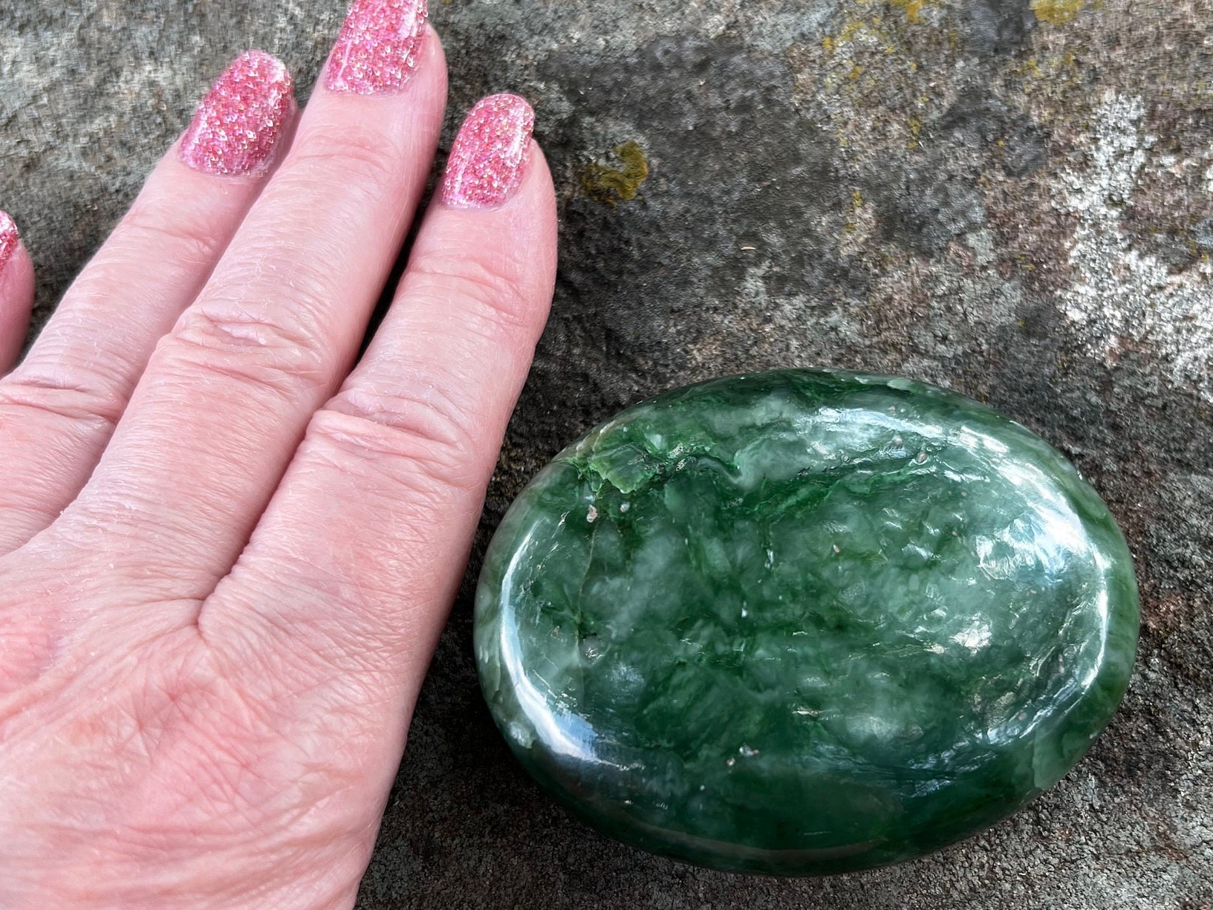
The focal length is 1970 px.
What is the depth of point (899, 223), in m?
0.252
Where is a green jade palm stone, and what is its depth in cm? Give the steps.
Position in the image: (804, 621)
Edge pixels: (475, 639), (1134, 604)
Span in pixels = sqrt((1134 - 475)**2 + (639 - 604)**2) = 660 px
Physical span ~ 7.0 cm
Depth = focal length * physical span / span in pixels = 1970 * 7.0 / 660 = 20.9 cm
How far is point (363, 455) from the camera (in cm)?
22.3
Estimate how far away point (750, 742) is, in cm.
20.5
